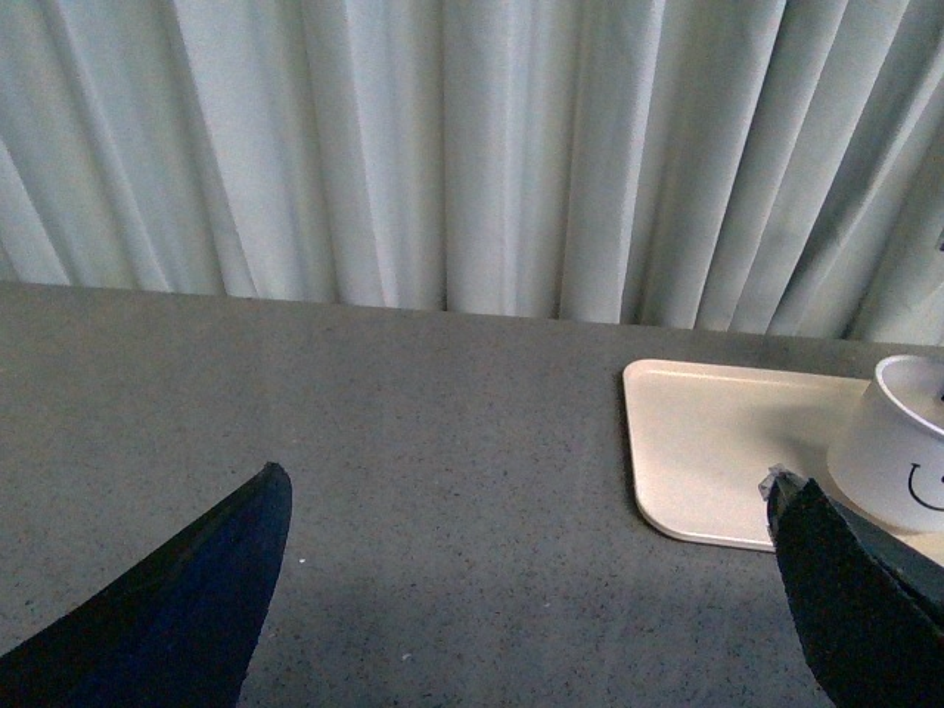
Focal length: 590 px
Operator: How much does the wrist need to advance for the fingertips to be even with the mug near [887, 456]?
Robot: 214 millimeters
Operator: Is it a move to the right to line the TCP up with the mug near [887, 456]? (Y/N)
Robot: Y
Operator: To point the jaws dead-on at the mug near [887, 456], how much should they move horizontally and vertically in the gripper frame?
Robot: right by 257 millimeters, down by 169 millimeters
